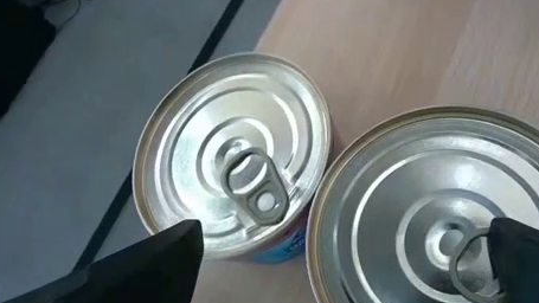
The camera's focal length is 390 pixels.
TCP approach distance the flat-lidded grey tin near (235, 146) (inches): 1.4
end effector aim correction toward the flat-lidded grey tin near (235, 146) (inches; use signs: + is right and down): -1.5, -0.6
